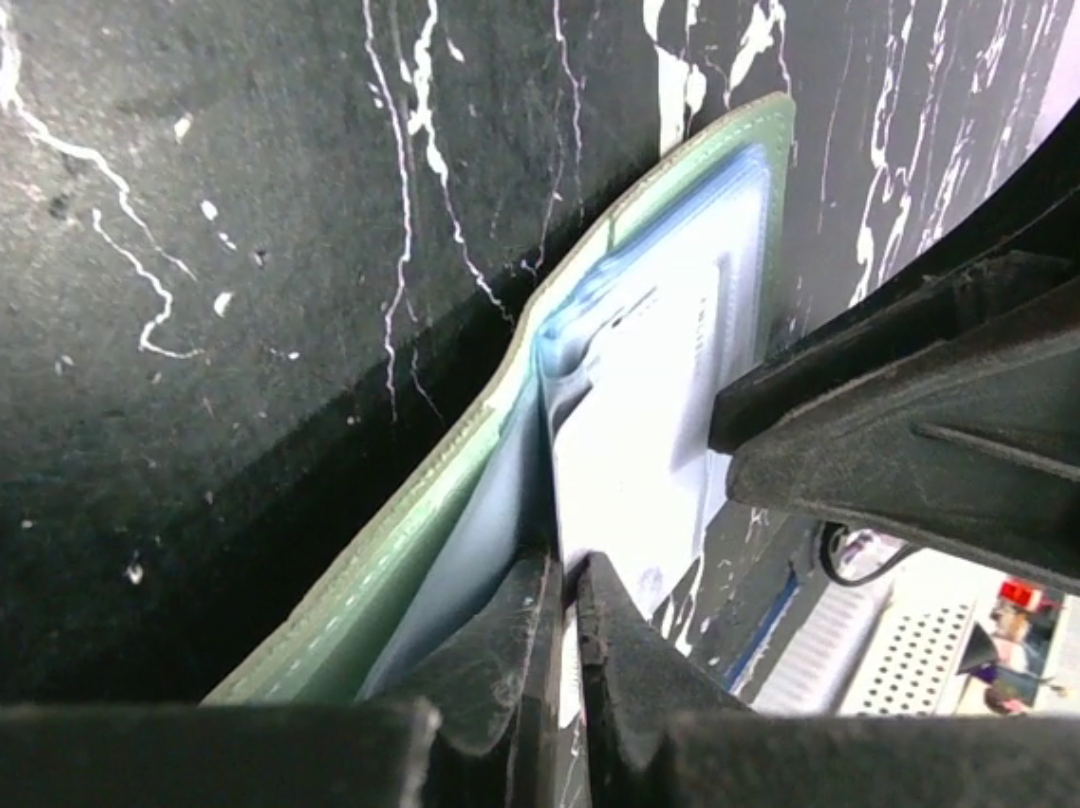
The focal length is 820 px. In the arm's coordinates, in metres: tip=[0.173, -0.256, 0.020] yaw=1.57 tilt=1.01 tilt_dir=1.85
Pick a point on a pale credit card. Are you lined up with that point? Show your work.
Pale credit card: at (644, 437)
Where the gripper would land if lowered straight down: (528, 543)
Error right in the image ≈ 0.022 m
Error up in the image ≈ 0.015 m
Image right, in the arm's axes = (cos(yaw), sin(yaw)) = (cos(1.57), sin(1.57)) = (0.001, 1.000)
Image up, in the arm's axes = (-sin(yaw), cos(yaw)) = (-1.000, 0.001)
Move = error right · image right + error up · image up = 0.022 · (0.001, 1.000) + 0.015 · (-1.000, 0.001) = (-0.015, 0.022) m
Target = tip + move = (0.173, -0.256) + (-0.015, 0.022) = (0.158, -0.234) m
Length of the move = √((-0.015)² + 0.022²) = 0.027 m
Lined up (within 0.02 m)? 0.027 ≥ 0.02, so no
